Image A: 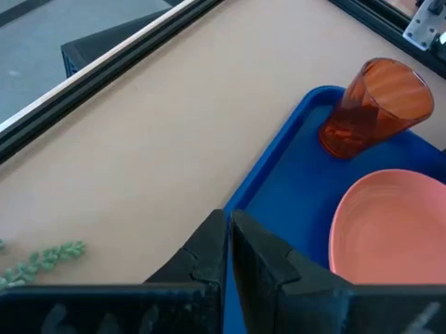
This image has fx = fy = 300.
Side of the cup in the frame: right.
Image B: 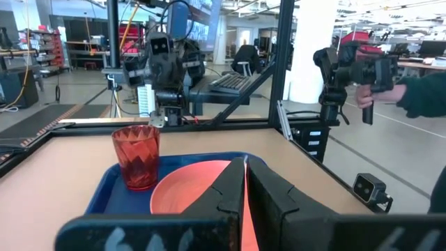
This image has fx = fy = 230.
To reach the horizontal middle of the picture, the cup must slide right.
